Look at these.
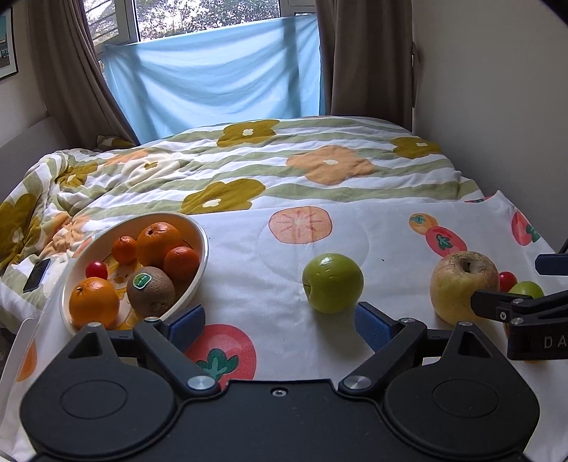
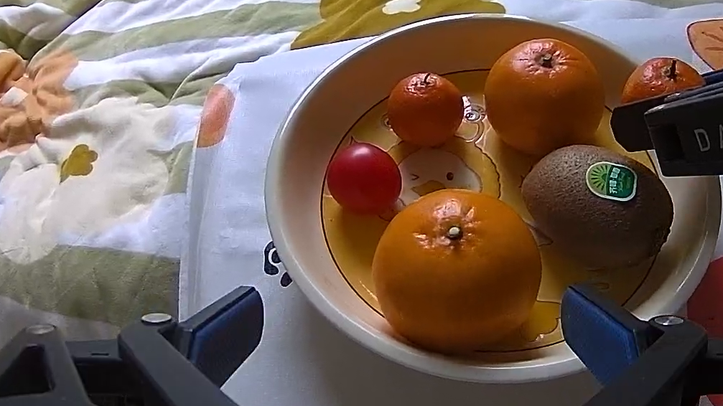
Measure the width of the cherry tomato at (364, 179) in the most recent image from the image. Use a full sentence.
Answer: The true width of the cherry tomato at (364, 179) in the most recent image is 3.3 centimetres.
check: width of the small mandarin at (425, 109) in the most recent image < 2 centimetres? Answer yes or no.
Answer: No
